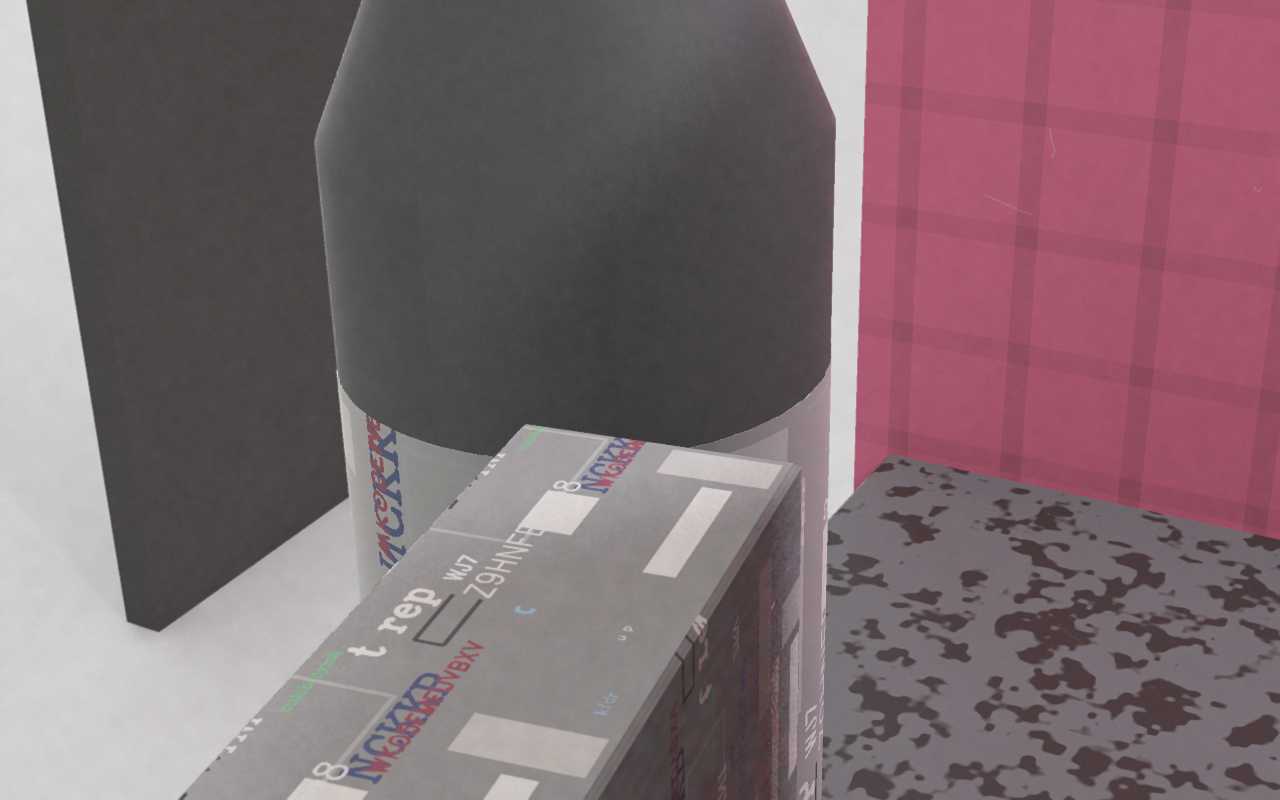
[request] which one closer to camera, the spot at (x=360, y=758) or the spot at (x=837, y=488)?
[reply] the spot at (x=360, y=758)
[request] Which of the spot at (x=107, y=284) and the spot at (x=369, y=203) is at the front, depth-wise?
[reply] the spot at (x=369, y=203)
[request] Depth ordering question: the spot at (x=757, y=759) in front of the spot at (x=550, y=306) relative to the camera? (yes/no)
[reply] yes
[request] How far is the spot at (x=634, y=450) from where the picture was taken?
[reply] roughly 222 millimetres
